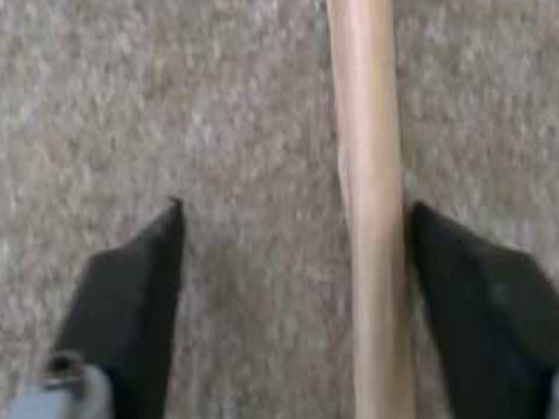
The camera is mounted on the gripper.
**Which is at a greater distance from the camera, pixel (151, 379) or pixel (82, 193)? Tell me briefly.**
Of the two, pixel (151, 379) and pixel (82, 193), the farther is pixel (82, 193).

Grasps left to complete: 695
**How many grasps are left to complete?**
There are 695 grasps left to complete.

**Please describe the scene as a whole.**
A pale, wood-like stick runs from the top to the bottom of the view over a speckled grey-brown, carpet-like surface. Two dark gripper fingers are visible at the lower left and lower right, with the stick lying between them, close to the right finger.

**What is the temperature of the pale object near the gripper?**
Cannot be determined from the photo.

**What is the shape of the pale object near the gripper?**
Long, narrow and rod-like.

